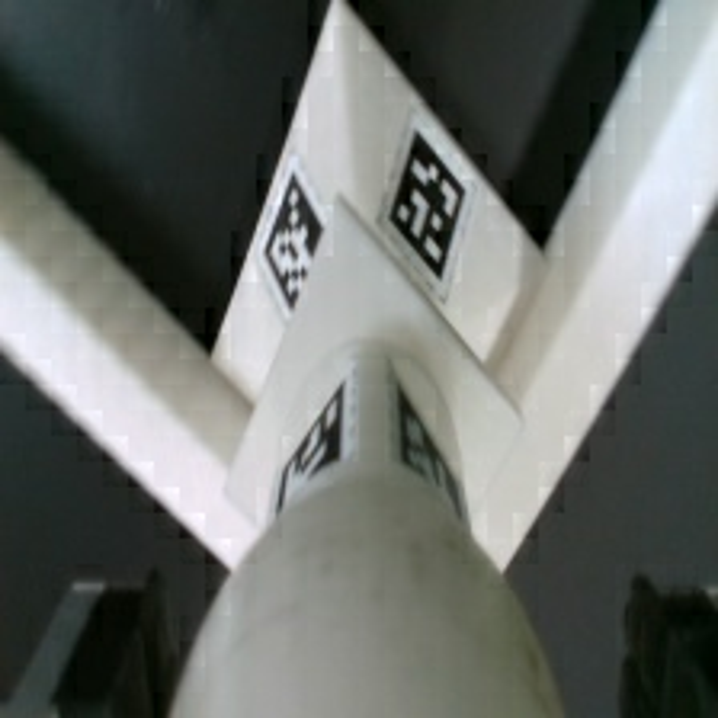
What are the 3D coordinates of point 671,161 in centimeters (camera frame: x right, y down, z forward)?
(8.5, -3.0, 14.1)

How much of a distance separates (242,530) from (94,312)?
63mm

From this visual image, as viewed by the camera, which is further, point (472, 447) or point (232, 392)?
point (232, 392)

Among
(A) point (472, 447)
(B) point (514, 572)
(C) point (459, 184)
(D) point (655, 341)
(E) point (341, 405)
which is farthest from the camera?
(B) point (514, 572)

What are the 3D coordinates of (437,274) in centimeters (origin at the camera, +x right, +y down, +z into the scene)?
(2.3, -1.4, 15.9)

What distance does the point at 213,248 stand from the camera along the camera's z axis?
184 mm

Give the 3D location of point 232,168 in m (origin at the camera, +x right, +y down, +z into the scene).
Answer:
(-0.046, -0.036, 0.177)

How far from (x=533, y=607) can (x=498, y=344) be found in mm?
81

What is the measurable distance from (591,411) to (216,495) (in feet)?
0.406

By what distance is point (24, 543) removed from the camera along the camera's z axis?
0.219 metres

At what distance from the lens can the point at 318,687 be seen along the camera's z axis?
54mm

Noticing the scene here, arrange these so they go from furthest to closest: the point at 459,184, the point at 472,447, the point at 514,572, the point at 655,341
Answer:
the point at 514,572 → the point at 655,341 → the point at 459,184 → the point at 472,447

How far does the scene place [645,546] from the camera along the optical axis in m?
0.208

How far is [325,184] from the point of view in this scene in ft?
0.518

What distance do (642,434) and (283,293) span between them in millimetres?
140

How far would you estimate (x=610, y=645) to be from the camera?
0.220 metres

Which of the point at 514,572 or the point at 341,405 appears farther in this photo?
the point at 514,572

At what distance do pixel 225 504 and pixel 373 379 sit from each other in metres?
0.090

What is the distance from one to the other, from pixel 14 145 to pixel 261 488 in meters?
0.122

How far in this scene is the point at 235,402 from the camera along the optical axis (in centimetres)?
19.1

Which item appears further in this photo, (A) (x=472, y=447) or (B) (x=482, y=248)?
(B) (x=482, y=248)

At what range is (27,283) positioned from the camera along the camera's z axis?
0.519ft

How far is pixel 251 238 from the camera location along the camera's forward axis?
0.599ft
